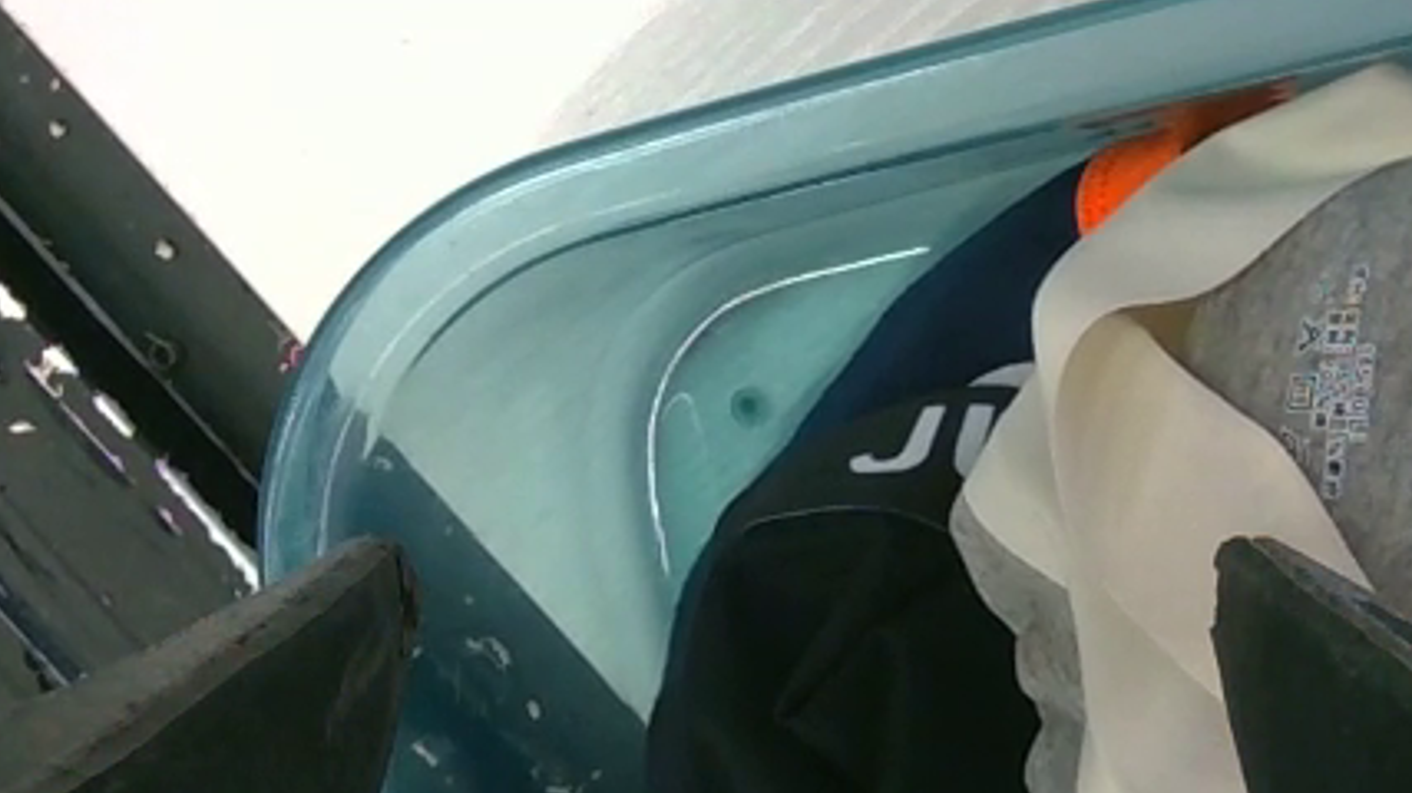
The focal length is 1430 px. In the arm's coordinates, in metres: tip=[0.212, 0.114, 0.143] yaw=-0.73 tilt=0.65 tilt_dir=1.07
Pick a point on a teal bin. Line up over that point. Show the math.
Teal bin: pixel (577, 348)
Spot straight below the gripper: (914, 355)
Error right in the picture: about -0.073 m
Error up in the picture: about -0.009 m
Picture right, in the arm's axes = (cos(yaw), sin(yaw)) = (cos(-0.73), sin(-0.73)) = (0.745, -0.667)
Picture up, in the arm's axes = (-sin(yaw), cos(yaw)) = (0.667, 0.745)
Move = error right * picture right + error up * picture up = -0.073 * (0.745, -0.667) + (-0.009) * (0.667, 0.745) = (-0.060, 0.042) m
New position = tip + move = (0.212, 0.114) + (-0.060, 0.042) = (0.152, 0.156) m
Length of the move = sqrt((-0.060)^2 + 0.042^2) = 0.073 m
Lined up before moving (within 0.02 m)? 0.073 >= 0.02, so no
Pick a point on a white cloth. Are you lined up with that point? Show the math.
White cloth: pixel (1132, 474)
Spot straight below the gripper: (914, 355)
Error right in the picture: about 0.034 m
Error up in the picture: about 0.002 m
Picture right, in the arm's axes = (cos(yaw), sin(yaw)) = (cos(-0.73), sin(-0.73)) = (0.745, -0.667)
Picture up, in the arm's axes = (-sin(yaw), cos(yaw)) = (0.667, 0.745)
Move = error right * picture right + error up * picture up = 0.034 * (0.745, -0.667) + 0.002 * (0.667, 0.745) = (0.027, -0.021) m
New position = tip + move = (0.212, 0.114) + (0.027, -0.021) = (0.239, 0.093) m
Length of the move = sqrt(0.027^2 + (-0.021)^2) = 0.034 m
Lined up (within 0.02 m)? 0.034 >= 0.02, so no
